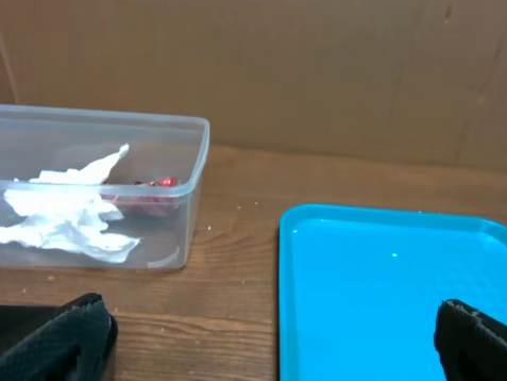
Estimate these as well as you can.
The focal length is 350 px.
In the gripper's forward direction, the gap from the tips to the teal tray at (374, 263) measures 9.0in.
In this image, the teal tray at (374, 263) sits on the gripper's right.
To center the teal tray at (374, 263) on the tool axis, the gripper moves 4.3in right and 6.4in down.
